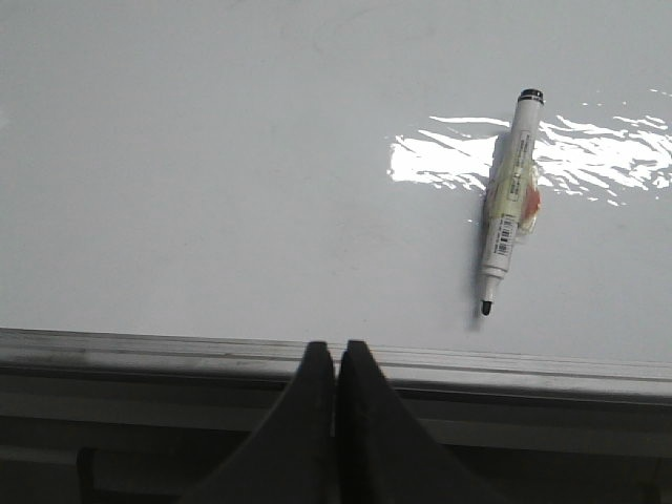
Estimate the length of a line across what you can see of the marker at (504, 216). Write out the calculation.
True size ≈ 13.3 cm
Opposite edges: (487, 314), (527, 89)
Size in pixels = √((527 − 487)² + (314 − 89)²) = 229 px
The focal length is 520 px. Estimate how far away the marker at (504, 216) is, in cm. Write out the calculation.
Depth = focal length × true size ÷ size in pixels = 520 × 13.3 ÷ 229 = 30.2 cm
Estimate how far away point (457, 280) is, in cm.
30.1
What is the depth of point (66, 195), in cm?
31.8
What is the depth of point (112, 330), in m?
0.29
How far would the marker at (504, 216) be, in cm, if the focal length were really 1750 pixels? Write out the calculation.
Depth = focal length × true size ÷ size in pixels = 1750 × 13.3 ÷ 229 = 101.6 cm
